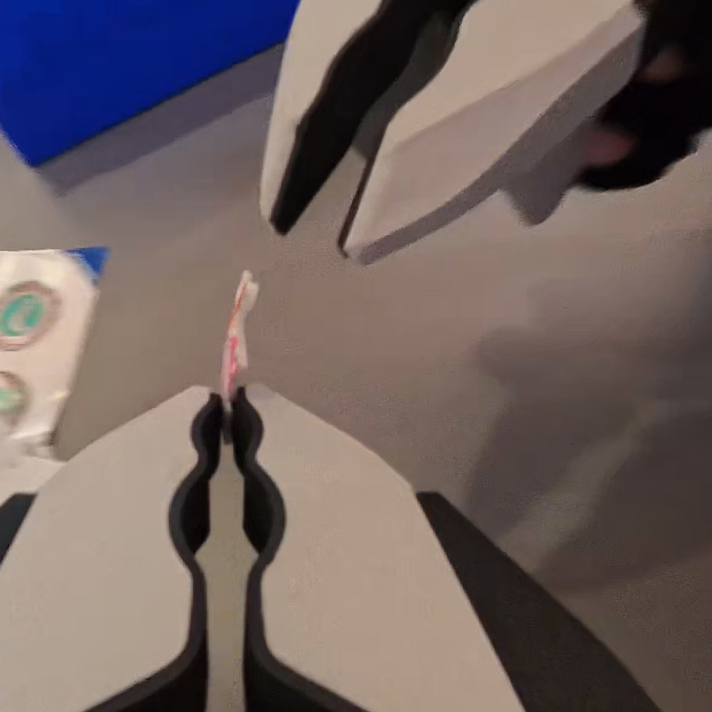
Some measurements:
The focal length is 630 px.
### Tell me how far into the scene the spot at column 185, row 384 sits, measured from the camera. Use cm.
about 28.2 cm

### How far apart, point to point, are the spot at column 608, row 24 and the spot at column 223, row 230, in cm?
about 24.5 cm

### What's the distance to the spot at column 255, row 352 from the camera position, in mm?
about 290 mm

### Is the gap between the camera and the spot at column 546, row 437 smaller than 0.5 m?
yep

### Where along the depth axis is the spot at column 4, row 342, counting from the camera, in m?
about 0.301 m

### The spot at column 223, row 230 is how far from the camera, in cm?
about 33.4 cm

